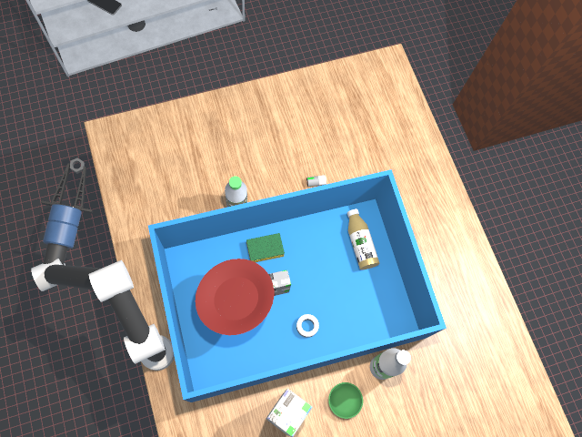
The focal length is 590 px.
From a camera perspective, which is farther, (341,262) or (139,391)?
(139,391)

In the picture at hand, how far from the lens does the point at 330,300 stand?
150.9 centimetres

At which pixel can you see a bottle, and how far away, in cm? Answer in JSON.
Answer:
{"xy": [362, 241], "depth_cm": 151.1}

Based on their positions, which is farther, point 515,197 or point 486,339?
point 515,197

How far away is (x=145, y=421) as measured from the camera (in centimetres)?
228.0

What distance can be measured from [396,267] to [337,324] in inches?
8.63

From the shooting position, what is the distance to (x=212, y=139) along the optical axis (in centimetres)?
164.1

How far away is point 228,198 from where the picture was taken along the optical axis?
1459mm

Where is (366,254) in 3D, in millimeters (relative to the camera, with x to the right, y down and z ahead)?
(192, 91, 1500)

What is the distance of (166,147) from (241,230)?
1.037 feet

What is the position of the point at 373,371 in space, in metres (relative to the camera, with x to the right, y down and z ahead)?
(0.199, 0.371, 1.434)

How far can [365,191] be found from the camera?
1524 millimetres

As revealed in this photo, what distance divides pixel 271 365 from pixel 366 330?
9.92 inches

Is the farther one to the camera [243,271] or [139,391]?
[139,391]

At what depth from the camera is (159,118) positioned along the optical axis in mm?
1652

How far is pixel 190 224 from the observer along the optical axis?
4.619 ft

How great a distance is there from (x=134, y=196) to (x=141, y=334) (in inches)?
18.53

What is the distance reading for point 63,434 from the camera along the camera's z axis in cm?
224.8
